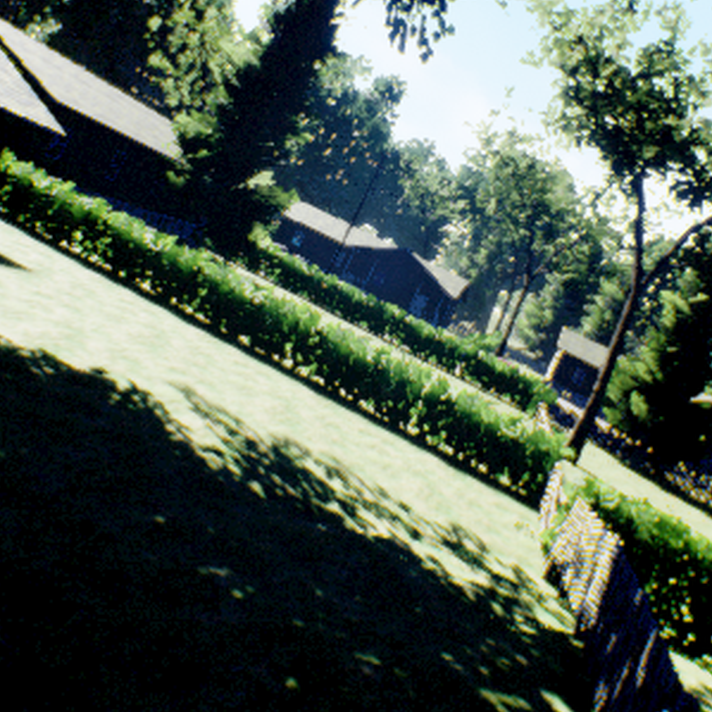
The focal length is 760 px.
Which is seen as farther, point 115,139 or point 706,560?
point 115,139

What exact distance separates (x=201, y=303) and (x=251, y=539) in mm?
15985

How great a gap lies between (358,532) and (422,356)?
38292 millimetres

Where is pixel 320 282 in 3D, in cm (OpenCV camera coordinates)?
(-239, -517, 5071)

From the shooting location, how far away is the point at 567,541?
594 inches

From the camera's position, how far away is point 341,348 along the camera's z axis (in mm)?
24338

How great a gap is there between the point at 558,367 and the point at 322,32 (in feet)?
160

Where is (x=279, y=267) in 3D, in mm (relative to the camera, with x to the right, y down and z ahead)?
(-5135, -6179, 51201)

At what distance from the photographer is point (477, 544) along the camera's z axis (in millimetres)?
16613

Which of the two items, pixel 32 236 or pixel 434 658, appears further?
pixel 32 236

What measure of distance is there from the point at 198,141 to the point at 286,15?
9121 mm

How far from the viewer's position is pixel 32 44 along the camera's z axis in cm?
3538

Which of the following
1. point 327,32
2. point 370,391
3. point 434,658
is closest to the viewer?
point 434,658

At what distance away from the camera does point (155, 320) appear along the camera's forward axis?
22.3m

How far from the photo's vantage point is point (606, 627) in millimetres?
9821

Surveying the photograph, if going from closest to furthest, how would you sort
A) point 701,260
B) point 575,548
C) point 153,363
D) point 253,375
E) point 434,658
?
point 434,658, point 575,548, point 153,363, point 253,375, point 701,260

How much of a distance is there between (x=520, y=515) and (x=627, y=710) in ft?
43.3

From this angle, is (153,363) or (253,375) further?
(253,375)

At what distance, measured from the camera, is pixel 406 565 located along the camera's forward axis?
12106 mm

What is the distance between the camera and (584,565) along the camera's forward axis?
1260cm

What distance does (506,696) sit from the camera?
827 cm

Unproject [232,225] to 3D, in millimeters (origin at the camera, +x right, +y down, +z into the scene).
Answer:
(-7495, -8092, 45574)

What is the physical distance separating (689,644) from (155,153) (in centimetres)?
3619
